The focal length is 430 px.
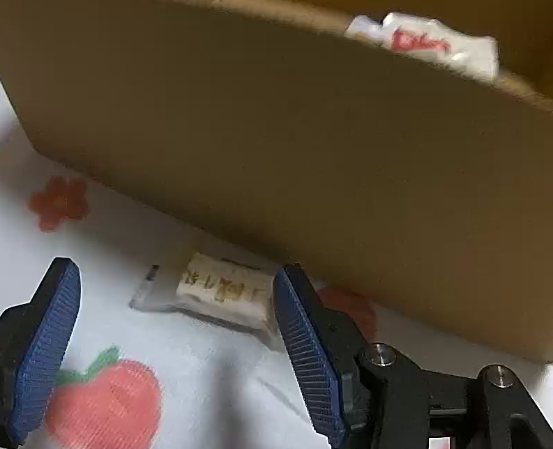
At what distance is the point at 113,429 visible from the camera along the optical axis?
0.150 metres

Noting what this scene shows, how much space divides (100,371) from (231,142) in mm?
110

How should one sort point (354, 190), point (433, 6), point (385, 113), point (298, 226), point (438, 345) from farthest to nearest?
point (433, 6)
point (438, 345)
point (298, 226)
point (354, 190)
point (385, 113)

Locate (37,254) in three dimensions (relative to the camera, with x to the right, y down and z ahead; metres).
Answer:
(-0.115, 0.018, 0.187)

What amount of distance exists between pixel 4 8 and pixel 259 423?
0.187m

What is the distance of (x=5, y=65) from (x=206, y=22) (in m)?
0.117

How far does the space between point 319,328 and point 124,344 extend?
10.6cm

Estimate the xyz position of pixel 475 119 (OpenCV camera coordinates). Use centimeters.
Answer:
(4.6, -2.1, 8.9)

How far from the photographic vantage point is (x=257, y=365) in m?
0.172

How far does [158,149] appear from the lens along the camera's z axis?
15.3 centimetres

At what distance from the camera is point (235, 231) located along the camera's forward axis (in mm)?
182

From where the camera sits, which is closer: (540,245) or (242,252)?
(540,245)

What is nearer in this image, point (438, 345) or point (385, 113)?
point (385, 113)

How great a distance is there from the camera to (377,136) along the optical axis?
0.105 meters

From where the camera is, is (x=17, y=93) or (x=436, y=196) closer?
(x=436, y=196)

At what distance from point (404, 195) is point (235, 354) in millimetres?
97

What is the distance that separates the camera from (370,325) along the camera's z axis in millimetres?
184

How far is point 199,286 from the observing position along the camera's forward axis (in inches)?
6.90

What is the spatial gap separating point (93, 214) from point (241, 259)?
0.260 feet

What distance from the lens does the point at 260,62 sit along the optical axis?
0.100 metres

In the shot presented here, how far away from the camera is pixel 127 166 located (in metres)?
0.175

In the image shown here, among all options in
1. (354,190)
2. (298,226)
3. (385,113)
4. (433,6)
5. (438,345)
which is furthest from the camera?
(433,6)

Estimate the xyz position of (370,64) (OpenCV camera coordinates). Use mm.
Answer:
(22, -34, 88)
